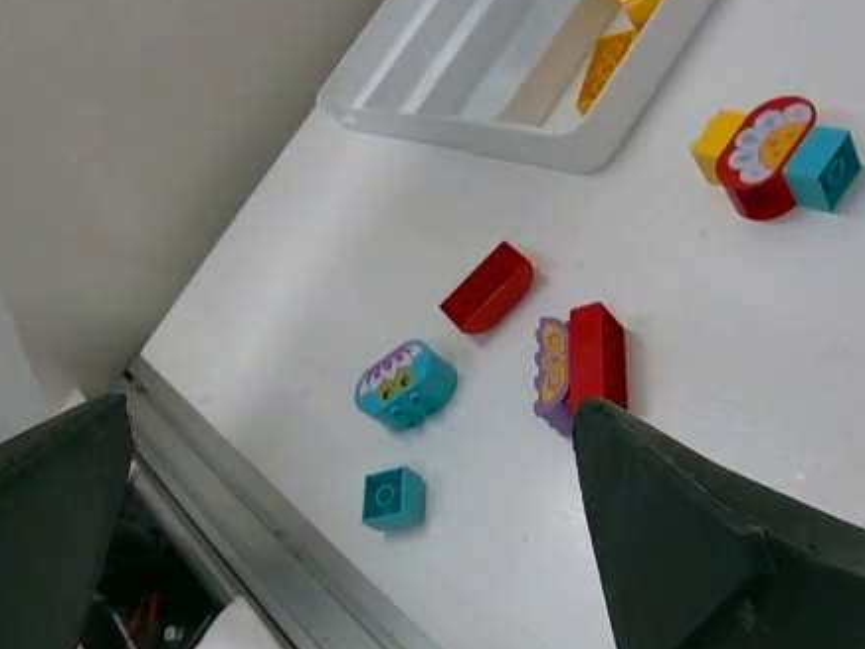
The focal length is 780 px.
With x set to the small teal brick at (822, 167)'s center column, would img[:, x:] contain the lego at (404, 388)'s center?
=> no
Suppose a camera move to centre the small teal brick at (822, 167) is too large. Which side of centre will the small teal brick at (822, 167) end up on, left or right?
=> left
